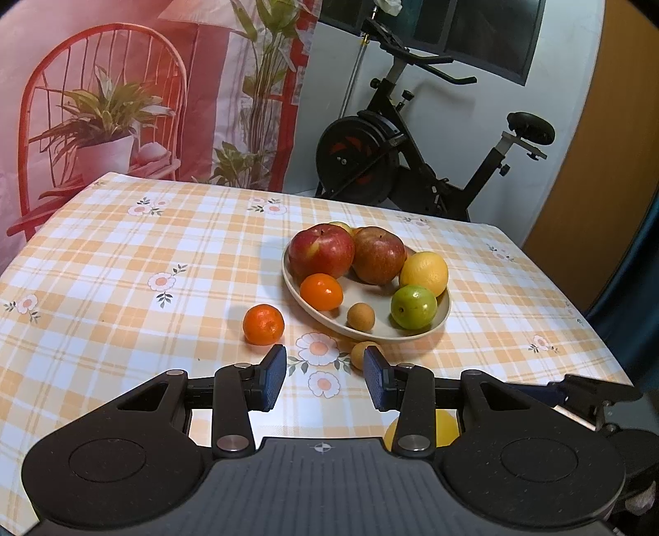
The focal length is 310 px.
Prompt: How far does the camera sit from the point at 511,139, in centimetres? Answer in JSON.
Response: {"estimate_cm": 94.0}

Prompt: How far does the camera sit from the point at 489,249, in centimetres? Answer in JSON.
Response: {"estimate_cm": 53.8}

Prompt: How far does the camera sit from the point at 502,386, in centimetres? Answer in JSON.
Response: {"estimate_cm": 7.7}

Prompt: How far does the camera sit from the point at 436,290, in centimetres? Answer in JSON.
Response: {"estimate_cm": 32.8}

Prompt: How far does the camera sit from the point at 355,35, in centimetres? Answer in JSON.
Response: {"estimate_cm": 133.0}

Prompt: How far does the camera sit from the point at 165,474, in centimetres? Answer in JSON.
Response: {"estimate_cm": 4.6}

